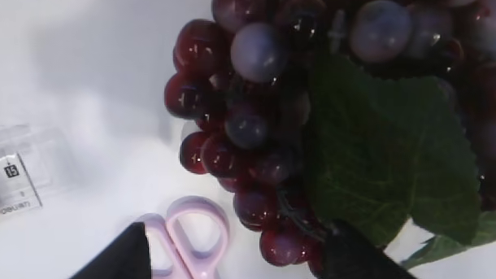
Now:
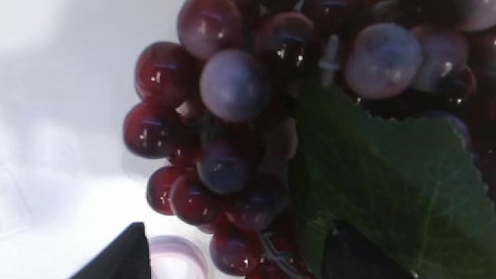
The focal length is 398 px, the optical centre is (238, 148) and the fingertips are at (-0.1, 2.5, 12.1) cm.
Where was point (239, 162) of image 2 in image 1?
[261, 120]
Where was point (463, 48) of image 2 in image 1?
[449, 22]
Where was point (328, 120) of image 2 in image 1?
[335, 83]
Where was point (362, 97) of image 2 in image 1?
[364, 63]
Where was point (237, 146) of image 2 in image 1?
[259, 107]
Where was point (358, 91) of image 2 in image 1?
[360, 55]
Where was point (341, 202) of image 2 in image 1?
[347, 154]
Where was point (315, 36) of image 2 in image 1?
[326, 14]
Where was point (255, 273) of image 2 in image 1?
[272, 225]
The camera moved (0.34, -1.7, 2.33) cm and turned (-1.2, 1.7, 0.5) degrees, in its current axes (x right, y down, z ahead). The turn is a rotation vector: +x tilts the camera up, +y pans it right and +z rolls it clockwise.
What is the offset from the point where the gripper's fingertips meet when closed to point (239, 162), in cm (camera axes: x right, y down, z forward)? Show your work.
In image 1: (261, 120)
Lens distortion: small
With the camera's turn undone = (261, 120) rotated by (1.2, -1.7, -0.5) degrees = (249, 112)
Shift in y = 112 - 162 = -50 px
Pixels from centre = 112 - 148 = -36 px
Depth = (focal length * move down - pixels from centre * move ahead) / shift = (398 * (-1.7) - (-36) * 2.33) / (-50) = (-676.6 - (-83.88)) / (-50) = -592.72 / (-50) = 11.9 cm
Right of the camera = (x - centre x) * depth / focal length = (239 - 238) * 11.9 / 398 = 0.0 cm
Down from the camera = (y - centre y) * depth / focal length = (162 - 148) * 11.9 / 398 = 0.4 cm
Offset = (right, down, depth) - fingertips = (0.0, 0.4, 11.9) - (-0.1, 2.5, 12.1) = (0.1, -2.1, -0.2) cm
Between the fingers? no
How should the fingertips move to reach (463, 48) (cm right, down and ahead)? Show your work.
In image 1: (449, 22)
Lens distortion: small
With the camera's turn undone = (449, 22) rotated by (1.2, -1.7, -0.5) degrees = (434, 13)
Shift in y = 13 - 48 = -35 px
Pixels from centre = 13 - 148 = -135 px
Depth = (focal length * move down - pixels from centre * move ahead) / shift = (398 * (-1.7) - (-135) * 2.33) / (-35) = (-676.6 - (-314.55)) / (-35) = -362.05 / (-35) = 10.3 cm
Right of the camera = (x - centre x) * depth / focal length = (463 - 238) * 10.3 / 398 = 5.8 cm
Down from the camera = (y - centre y) * depth / focal length = (48 - 148) * 10.3 / 398 = -2.6 cm
Offset = (right, down, depth) - fingertips = (5.8, -2.6, 10.3) - (-0.1, 2.5, 12.1) = (5.9, -5.1, -1.8) cm
Between the fingers? no
